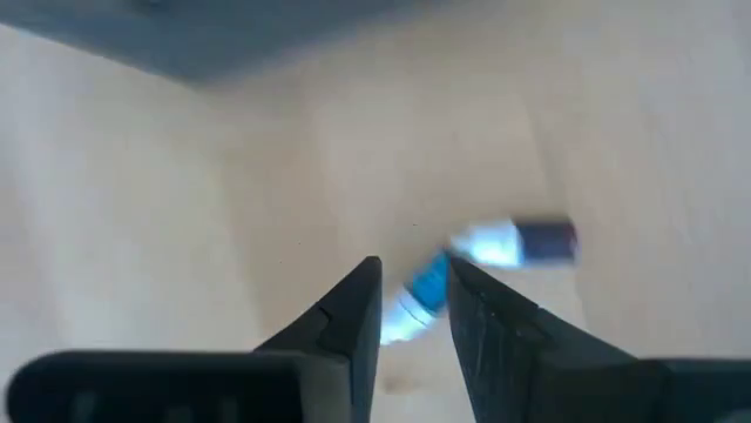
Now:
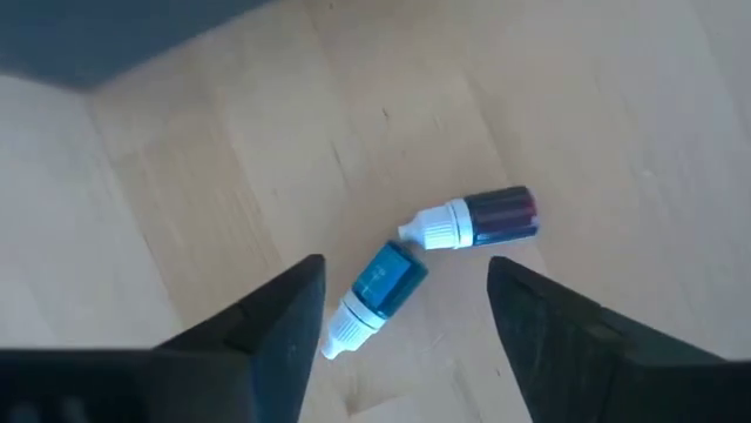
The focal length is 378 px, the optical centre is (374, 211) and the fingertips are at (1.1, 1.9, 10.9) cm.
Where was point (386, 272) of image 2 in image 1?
[440, 275]
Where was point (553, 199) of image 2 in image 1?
[595, 231]
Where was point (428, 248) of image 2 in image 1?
[479, 261]
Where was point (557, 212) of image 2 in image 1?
[598, 243]
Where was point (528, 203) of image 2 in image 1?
[571, 234]
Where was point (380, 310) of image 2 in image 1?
[431, 309]
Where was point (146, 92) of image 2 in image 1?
[248, 94]
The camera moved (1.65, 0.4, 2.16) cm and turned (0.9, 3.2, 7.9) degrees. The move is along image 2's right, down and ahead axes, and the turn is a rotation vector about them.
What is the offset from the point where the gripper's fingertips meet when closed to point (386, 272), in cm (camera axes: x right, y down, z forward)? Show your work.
Match in image 1: (440, 275)
Lens distortion: small
With the camera's turn undone = (440, 275) rotated by (-0.9, -3.2, -7.9) degrees = (427, 272)
Disparity in x = 427 - 386 = 41 px
Pixels from centre = 427 - 374 = 53 px
Depth = (focal length * move right - pixels from centre * move ahead) / disparity = (378 * 1.65 - 53 * 2.16) / 41 = (623.7 - 114.48) / 41 = 509.22 / 41 = 12.4 cm
Right of the camera = (x - centre x) * depth / focal length = (386 - 374) * 12.4 / 378 = 0.4 cm
Down from the camera = (y - centre y) * depth / focal length = (272 - 211) * 12.4 / 378 = 2.0 cm
Offset = (right, down, depth) - fingertips = (0.4, 2.0, 12.4) - (1.1, 1.9, 10.9) = (-0.7, 0.1, 1.5) cm
Between the fingers? maybe
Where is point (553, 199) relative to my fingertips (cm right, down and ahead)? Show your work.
Match in image 1: (595, 231)
Lens distortion: small, but the parallax is too slight for a reliable depth
Depth ≈ 14.3 cm
Right of the camera = (x - centre x) * depth / focal length = (553 - 374) * 14.3 / 378 = 6.8 cm
Down from the camera = (y - centre y) * depth / focal length = (199 - 211) * 14.3 / 378 = -0.5 cm
Offset = (right, down, depth) - fingertips = (6.8, -0.5, 14.3) - (1.1, 1.9, 10.9) = (5.7, -2.4, 3.4) cm
Between the fingers? no
